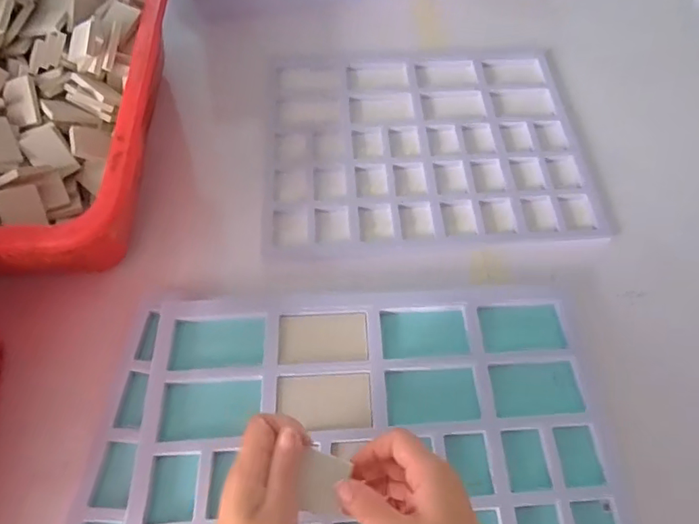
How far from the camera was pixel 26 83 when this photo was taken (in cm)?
58.8

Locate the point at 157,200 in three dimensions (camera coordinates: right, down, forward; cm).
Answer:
(-23.1, -7.5, 63.9)

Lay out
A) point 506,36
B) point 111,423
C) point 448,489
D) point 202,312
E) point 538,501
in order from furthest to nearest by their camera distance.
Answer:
point 506,36
point 202,312
point 111,423
point 538,501
point 448,489

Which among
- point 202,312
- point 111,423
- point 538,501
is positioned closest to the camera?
point 538,501

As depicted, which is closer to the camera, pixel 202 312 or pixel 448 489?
pixel 448 489

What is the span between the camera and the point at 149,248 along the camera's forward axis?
60.0cm

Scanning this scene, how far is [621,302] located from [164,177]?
1.912 ft

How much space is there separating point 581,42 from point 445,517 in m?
0.962

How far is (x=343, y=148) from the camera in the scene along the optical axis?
67.5 centimetres

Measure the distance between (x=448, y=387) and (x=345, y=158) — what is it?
33.1 cm

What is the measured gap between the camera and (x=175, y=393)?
19.81 inches

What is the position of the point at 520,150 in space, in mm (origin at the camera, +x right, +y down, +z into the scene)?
(233, -152, 671)

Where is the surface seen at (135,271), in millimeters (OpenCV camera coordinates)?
(-236, 11, 585)

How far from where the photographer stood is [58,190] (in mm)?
575

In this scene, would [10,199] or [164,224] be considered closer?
[10,199]

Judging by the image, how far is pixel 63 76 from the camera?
0.602 metres

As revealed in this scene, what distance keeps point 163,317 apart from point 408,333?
24.8cm

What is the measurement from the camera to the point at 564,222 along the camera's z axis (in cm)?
61.4

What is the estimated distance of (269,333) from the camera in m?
0.519

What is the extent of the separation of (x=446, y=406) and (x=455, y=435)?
0.090 ft

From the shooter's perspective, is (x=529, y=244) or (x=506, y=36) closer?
(x=529, y=244)

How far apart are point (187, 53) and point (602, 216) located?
62.2 cm

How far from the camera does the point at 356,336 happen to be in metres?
0.518
